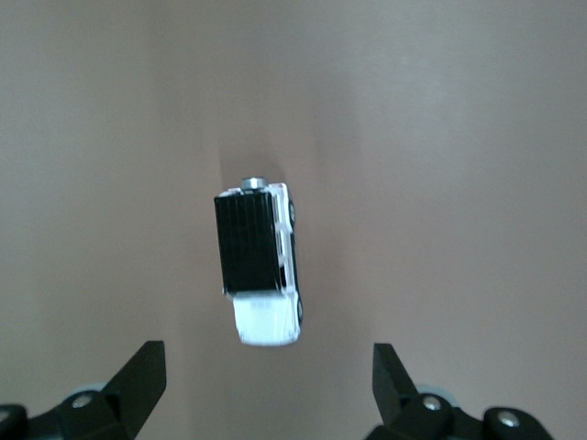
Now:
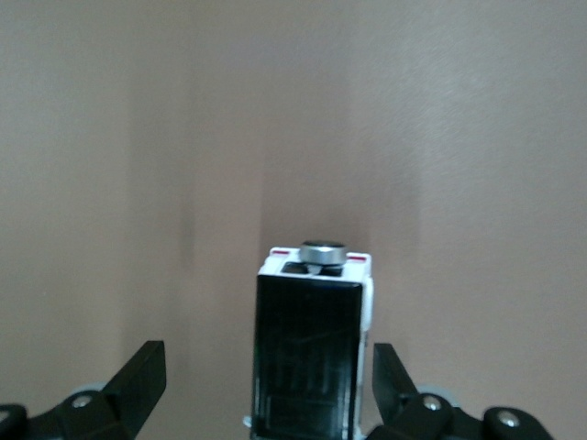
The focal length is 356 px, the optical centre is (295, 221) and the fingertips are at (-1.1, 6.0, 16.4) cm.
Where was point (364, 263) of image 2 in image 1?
[280, 188]
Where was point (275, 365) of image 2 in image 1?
[230, 246]
